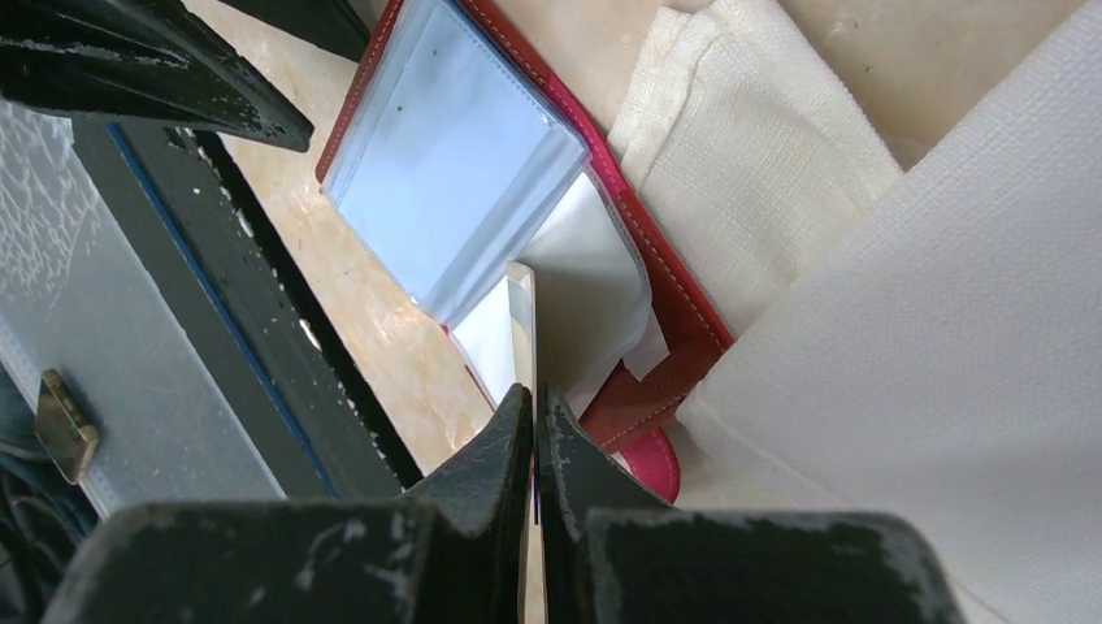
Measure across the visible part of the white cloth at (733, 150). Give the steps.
Actual span ≈ 5.5 cm
Edge pixels: (649, 208), (838, 79)
Apparent span = √((838 − 649)² + (208 − 79)²) = 229 px
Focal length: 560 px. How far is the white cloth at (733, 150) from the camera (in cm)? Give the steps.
Distance from the camera = focal length × actual span / apparent span = 560 × 5.5 / 229 = 13.4 cm
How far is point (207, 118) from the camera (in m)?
0.167
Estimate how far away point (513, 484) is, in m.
0.085
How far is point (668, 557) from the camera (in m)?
0.032
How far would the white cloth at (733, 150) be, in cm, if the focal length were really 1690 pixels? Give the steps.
Distance from the camera = focal length × actual span / apparent span = 1690 × 5.5 / 229 = 40.6 cm
